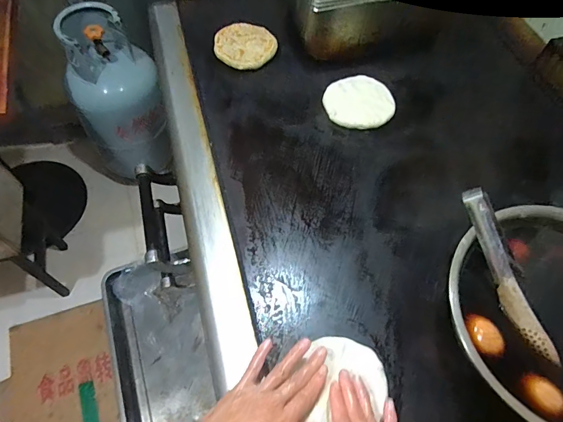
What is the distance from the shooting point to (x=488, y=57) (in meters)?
0.76

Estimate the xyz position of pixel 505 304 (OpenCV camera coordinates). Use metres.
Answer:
(0.258, 0.108, 0.455)

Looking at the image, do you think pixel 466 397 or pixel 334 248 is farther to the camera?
pixel 334 248

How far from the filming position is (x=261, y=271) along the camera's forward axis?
1.789 feet

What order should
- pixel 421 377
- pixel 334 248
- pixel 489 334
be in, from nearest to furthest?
1. pixel 489 334
2. pixel 421 377
3. pixel 334 248

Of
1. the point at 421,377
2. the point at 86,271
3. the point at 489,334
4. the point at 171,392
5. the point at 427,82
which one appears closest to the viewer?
the point at 489,334

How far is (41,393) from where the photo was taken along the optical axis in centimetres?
128.6

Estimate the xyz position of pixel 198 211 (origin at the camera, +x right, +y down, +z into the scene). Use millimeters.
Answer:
(-127, 0, 586)

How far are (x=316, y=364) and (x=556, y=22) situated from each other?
1.04 m

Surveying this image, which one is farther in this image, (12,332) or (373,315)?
(12,332)

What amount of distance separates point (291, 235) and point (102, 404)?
113.4 cm

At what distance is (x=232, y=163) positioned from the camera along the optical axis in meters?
0.63

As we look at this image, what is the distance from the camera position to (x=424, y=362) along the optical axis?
19.42 inches

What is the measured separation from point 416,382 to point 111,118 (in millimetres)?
1308

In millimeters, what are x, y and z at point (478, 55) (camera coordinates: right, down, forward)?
(383, -302, 763)

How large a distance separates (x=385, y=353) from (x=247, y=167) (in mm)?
341

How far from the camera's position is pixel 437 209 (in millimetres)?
607

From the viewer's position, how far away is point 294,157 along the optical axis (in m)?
0.64

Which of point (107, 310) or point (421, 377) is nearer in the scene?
point (421, 377)

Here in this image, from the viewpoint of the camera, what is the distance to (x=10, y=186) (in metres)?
1.07

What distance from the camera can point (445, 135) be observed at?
0.68 metres

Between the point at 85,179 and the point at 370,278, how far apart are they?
4.738 feet

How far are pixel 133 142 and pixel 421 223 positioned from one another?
3.935ft
